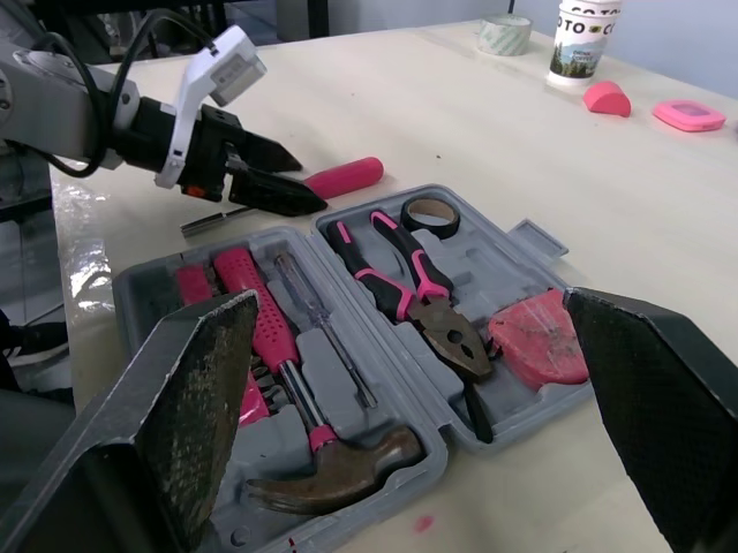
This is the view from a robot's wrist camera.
Query: Distance from camera: which is greater, the hammer located at [333, 466] or the spot at [198, 166]?
a) the spot at [198, 166] b) the hammer located at [333, 466]
Result: a) the spot at [198, 166]
Query: depth of the spot at [82, 191]
a) 38 cm b) 79 cm
Result: a) 38 cm
Query: Please tell me the depth of the spot at [29, 53] as seen from the camera.
a) 26 cm b) 12 cm c) 6 cm d) 56 cm
Result: a) 26 cm
